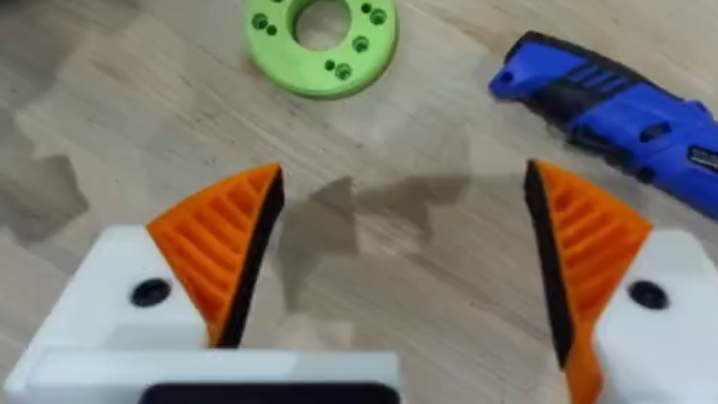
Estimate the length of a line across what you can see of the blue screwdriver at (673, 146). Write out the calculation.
Real size ≈ 4.7 cm
Edge pixels: (653, 185), (697, 102)
Size in the image = √((697 − 653)² + (185 − 102)²) = 94 px
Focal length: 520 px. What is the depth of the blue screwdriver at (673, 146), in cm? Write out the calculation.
Depth = focal length × real size ÷ size in the image = 520 × 4.7 ÷ 94 = 26.0 cm
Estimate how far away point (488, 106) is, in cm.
32.0
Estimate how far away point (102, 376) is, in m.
0.097
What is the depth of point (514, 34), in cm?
32.3
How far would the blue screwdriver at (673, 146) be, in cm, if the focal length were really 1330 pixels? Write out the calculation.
Depth = focal length × real size ÷ size in the image = 1330 × 4.7 ÷ 94 = 66.5 cm
